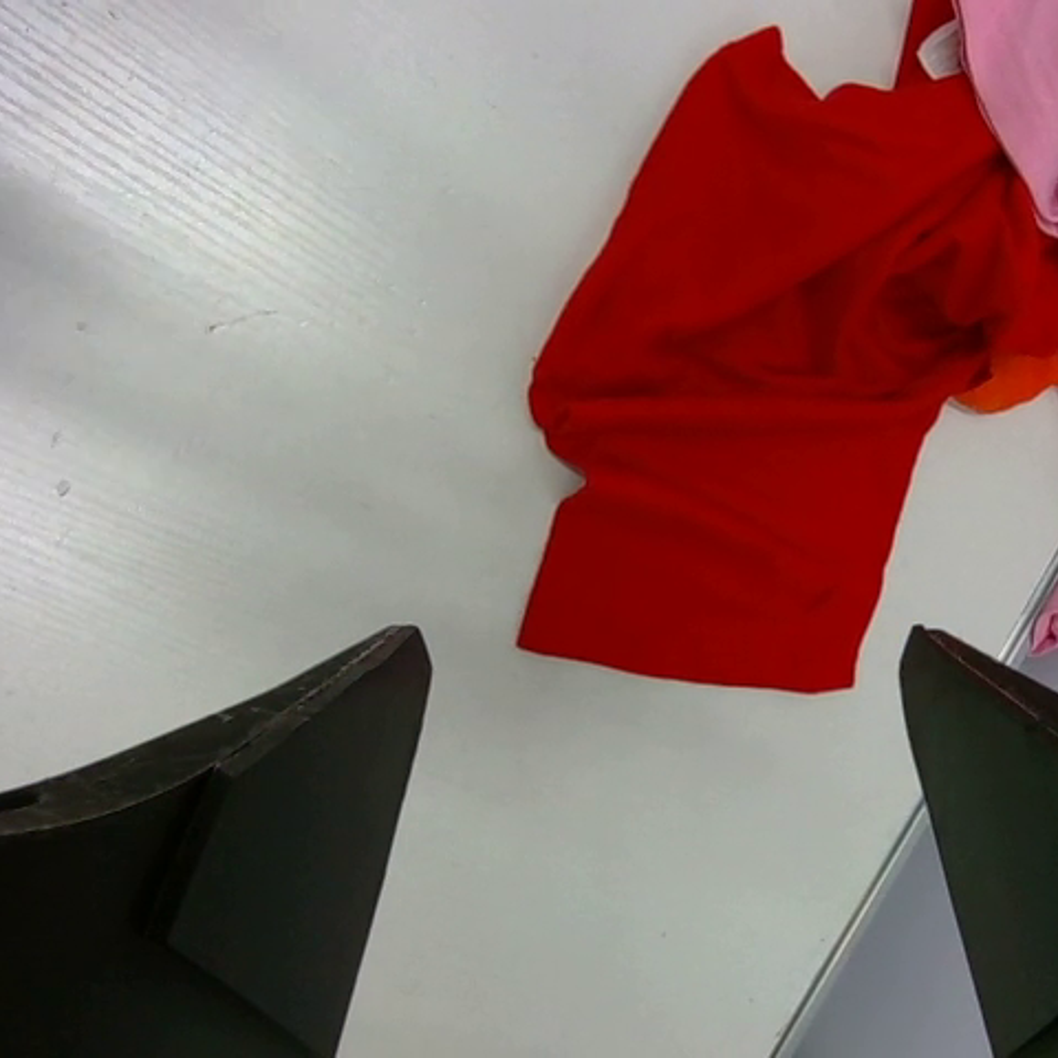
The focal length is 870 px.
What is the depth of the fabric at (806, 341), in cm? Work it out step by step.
True size ≈ 26.3 cm
Endpoints: (629, 668), (950, 77)
Size in pixels = √((950 - 629)² + (668 - 77)²) = 673 px
Distance = focal length × true size / size in pixels = 870 × 26.3 / 673 = 34.0 cm
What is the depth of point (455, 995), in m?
0.365
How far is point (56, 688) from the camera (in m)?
0.281
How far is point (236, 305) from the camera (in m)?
0.279
